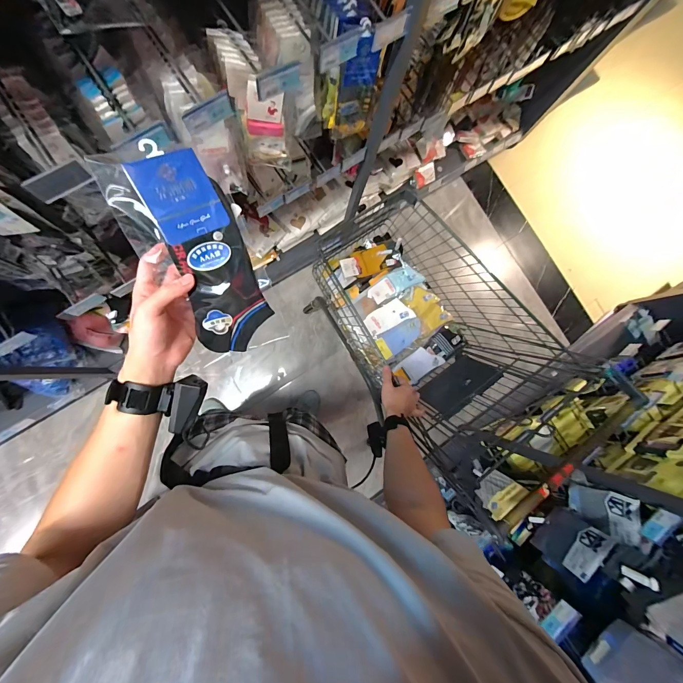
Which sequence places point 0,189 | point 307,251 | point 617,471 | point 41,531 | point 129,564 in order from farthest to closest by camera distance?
point 307,251 → point 617,471 → point 0,189 → point 41,531 → point 129,564

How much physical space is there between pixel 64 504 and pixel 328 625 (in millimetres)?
308

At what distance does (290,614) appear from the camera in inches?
8.34

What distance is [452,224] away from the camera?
166.7 cm

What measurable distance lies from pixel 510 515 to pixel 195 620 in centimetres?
69.5

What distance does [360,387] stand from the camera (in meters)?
1.477

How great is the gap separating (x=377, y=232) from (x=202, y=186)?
2.736ft

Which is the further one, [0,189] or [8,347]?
[8,347]

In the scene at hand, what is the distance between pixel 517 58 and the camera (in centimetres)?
111.8

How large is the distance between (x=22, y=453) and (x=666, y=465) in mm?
2148

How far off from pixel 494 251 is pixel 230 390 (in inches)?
60.38

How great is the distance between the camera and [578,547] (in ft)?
2.418

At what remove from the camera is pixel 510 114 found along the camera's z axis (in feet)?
5.203

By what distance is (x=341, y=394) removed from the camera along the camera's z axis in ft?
4.884

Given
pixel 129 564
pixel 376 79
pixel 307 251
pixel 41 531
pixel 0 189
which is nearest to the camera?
pixel 129 564

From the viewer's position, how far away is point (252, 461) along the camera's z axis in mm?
477

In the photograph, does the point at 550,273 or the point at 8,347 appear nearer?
the point at 8,347

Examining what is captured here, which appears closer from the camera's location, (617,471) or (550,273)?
(617,471)

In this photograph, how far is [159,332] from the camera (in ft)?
1.164

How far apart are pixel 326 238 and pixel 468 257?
28.04 inches

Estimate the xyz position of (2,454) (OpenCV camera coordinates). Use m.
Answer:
(-1.338, 0.445, 1.231)

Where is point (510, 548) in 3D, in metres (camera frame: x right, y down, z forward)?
(0.493, 0.605, 0.913)

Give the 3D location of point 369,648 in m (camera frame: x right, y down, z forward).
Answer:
(0.018, 0.199, 0.202)
